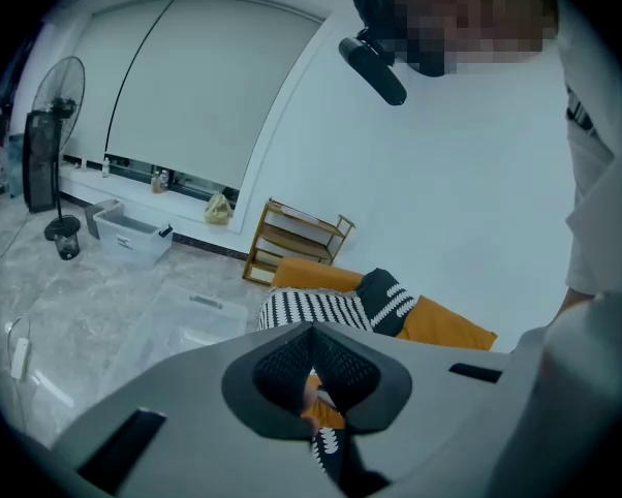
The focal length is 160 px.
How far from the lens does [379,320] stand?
79.5 centimetres

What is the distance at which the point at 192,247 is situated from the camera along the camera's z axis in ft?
4.190

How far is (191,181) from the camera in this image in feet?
4.329

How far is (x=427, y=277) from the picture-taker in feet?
2.336

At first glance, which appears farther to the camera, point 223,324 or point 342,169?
point 342,169

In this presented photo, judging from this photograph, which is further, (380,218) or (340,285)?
(380,218)

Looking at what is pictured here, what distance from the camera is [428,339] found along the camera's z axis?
46.7cm

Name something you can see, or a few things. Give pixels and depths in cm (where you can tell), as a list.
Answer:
- standing fan (49, 114)
- wooden rack (299, 238): 139.7 cm
- white bin (128, 234)

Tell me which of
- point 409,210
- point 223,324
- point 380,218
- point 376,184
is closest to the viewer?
point 223,324

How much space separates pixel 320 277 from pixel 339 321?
0.264 metres

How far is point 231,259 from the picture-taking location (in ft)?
4.591

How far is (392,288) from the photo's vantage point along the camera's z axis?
0.836 metres

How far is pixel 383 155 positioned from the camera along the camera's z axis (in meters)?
1.212

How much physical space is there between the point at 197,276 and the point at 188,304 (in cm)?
49.6

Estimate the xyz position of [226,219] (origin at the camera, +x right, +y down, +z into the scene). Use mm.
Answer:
(-721, -248, 1225)

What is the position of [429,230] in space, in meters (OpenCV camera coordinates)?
(0.681, -0.101, 0.755)

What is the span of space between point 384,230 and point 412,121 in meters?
1.031

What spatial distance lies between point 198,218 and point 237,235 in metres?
0.372
